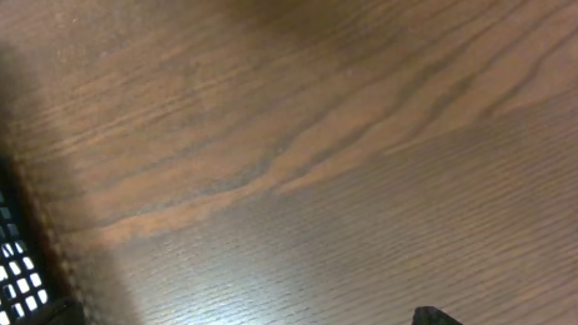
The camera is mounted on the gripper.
1. I want to know how far the point at x=368, y=51 is from the camera. Tell me briefly.
Looks like 28.4 cm.
2. Taking depth into account, what's the distance between the point at x=46, y=250 and the point at x=312, y=253? Answer in a sentence.
It comes to 18.9 cm.
3. what depth is the point at x=516, y=3 at
Answer in a sentence.
The point at x=516, y=3 sits about 28.8 cm away.
